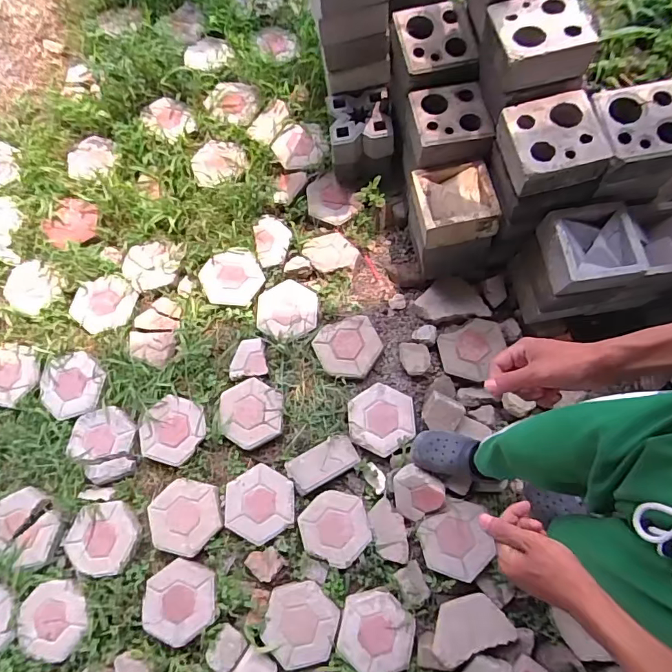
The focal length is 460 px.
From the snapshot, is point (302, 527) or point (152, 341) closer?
point (302, 527)

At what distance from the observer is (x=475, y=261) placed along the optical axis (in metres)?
1.412

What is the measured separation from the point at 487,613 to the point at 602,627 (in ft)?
3.065

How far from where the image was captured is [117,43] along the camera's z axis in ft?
5.244

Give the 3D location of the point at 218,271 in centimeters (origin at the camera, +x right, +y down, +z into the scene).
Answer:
(-39.1, -21.6, 154.3)

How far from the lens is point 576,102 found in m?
1.106

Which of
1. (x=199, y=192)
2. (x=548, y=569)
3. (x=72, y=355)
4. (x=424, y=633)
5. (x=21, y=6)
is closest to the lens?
(x=548, y=569)

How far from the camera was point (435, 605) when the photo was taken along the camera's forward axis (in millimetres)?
1272

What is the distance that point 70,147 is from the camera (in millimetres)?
1689

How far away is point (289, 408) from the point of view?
1429 mm

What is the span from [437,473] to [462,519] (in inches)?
5.53

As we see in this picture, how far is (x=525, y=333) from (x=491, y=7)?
87.1 centimetres

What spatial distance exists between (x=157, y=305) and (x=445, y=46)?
3.770ft

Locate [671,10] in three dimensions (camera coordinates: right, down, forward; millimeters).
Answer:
(1130, -1098, 1562)

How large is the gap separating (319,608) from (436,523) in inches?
15.57

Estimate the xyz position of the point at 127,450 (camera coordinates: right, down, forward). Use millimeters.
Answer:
(-624, 343, 1386)

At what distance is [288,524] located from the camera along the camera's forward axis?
133.5 cm

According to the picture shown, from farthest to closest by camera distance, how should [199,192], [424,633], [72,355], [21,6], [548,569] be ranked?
[21,6], [199,192], [72,355], [424,633], [548,569]

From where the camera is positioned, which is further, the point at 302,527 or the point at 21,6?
the point at 21,6

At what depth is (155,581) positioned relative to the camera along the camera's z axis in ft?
4.152

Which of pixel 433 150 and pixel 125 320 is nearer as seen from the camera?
pixel 433 150

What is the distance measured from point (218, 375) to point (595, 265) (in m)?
1.112

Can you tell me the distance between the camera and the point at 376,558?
4.278 feet
